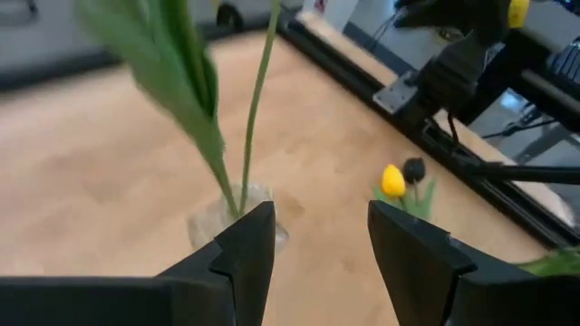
Suppose you drive the end effector forward by 70 millimeters. Would you still come up short of the vase at (213, 225)? Return a boolean.
true
Horizontally speaking, is the vase at (213, 225) right of the tool tip? Return a boolean.
false
Quick one: in the hand's frame, is the vase at (213, 225) up or down from the tool line, and how far?
down 75 millimeters
